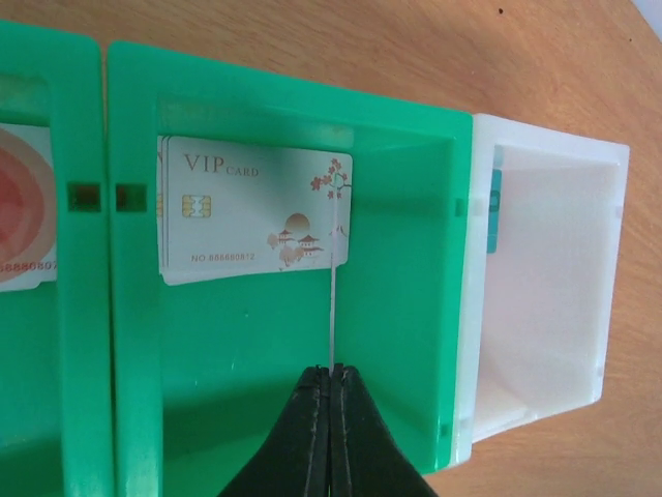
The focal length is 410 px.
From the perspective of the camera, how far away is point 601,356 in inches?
8.74

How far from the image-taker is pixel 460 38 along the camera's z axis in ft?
0.811

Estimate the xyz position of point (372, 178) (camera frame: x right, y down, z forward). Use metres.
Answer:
(0.021, -0.031, 0.187)

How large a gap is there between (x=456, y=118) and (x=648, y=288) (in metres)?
0.408

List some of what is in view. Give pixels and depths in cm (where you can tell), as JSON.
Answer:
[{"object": "red card", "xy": [21, 228], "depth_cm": 13.9}, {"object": "teal card", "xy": [494, 212]}, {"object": "green-and-white tray", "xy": [129, 311], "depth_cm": 9.7}, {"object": "white VIP card", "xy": [253, 217], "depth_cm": 17.7}, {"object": "thin credit card", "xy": [332, 311], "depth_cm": 21.6}]

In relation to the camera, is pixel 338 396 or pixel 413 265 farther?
pixel 413 265

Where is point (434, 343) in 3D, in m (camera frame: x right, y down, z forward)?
(0.042, 0.038, 0.158)

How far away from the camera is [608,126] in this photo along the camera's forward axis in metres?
0.345

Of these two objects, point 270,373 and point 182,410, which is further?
point 270,373

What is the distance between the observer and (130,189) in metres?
0.094

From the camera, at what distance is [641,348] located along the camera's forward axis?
429mm

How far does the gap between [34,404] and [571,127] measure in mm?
379

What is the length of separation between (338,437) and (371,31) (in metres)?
0.209

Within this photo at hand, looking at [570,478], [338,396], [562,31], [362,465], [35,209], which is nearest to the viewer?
[362,465]

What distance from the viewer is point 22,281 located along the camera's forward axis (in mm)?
141

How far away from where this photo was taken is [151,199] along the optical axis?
97mm

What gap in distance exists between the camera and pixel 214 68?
0.331ft

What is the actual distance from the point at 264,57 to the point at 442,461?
0.191 m
